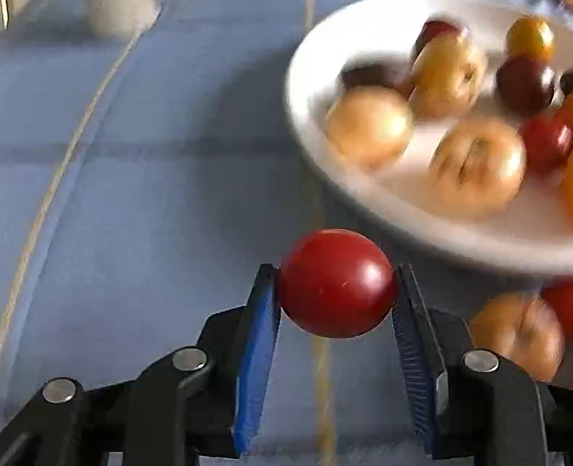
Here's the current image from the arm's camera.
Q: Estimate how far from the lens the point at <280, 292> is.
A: 11.7 cm
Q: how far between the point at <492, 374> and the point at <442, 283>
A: 12.3 cm
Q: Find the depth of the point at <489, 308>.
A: 15.5 cm
